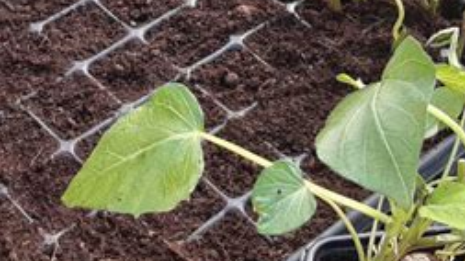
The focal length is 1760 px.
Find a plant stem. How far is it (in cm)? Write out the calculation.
Location: (307, 182)
Edge pixels: (201, 133), (388, 221)
Size in pixels = sqrt((388 - 201)^2 + (221 - 133)^2) = 207 px
Real size ≈ 9.2 cm
Depth = focal length * real size / size in pixels = 1760 * 9.2 / 207 = 78.2 cm
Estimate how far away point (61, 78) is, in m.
0.976
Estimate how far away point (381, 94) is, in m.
0.737
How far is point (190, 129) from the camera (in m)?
0.782
